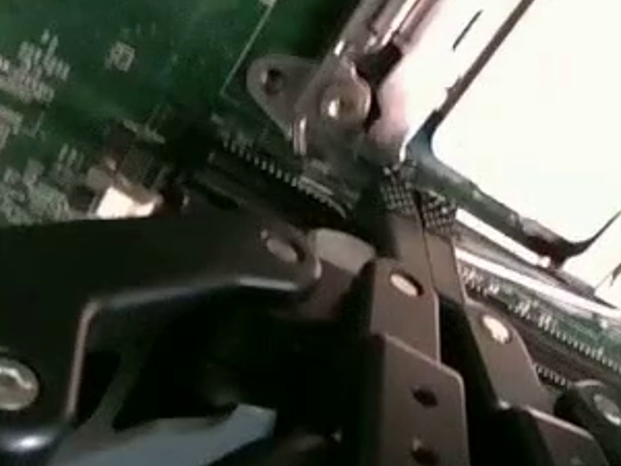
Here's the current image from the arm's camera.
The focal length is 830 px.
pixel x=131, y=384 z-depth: 99 millimeters
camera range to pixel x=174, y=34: 150 millimeters
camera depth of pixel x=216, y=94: 155 millimeters
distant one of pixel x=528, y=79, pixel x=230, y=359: pixel x=528, y=79
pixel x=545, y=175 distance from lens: 150 millimeters
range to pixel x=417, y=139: 151 millimeters
